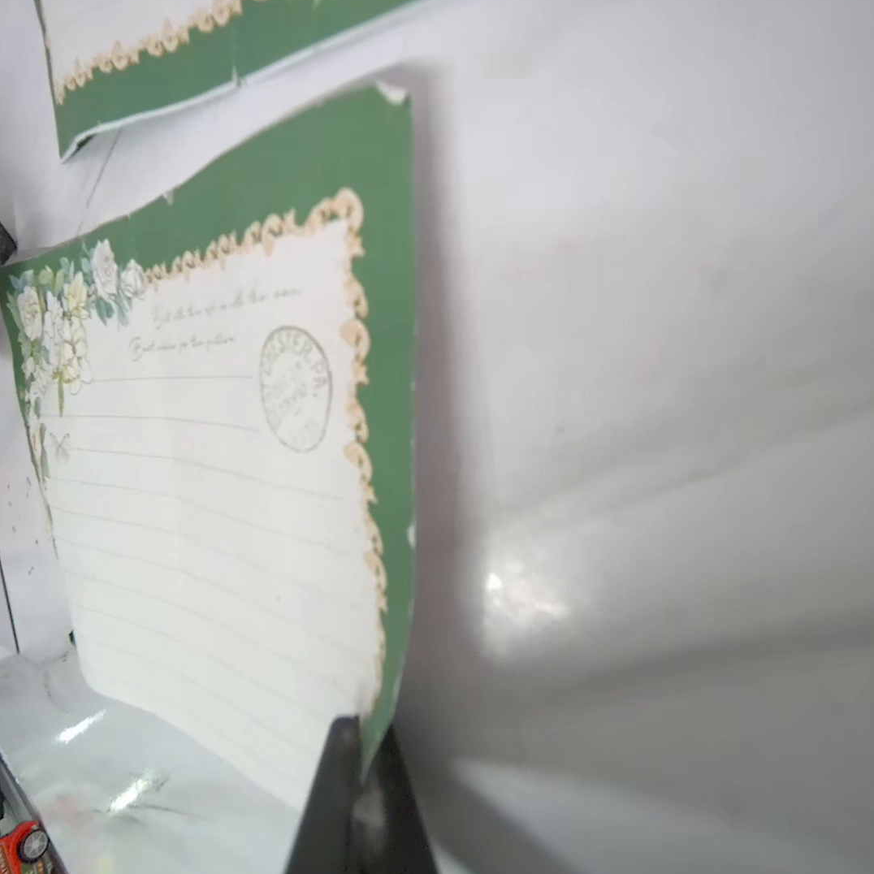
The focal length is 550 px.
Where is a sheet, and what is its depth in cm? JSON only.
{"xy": [210, 331], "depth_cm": 10.7}
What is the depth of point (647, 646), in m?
0.06
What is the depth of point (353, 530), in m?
0.09
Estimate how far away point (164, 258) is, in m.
0.12
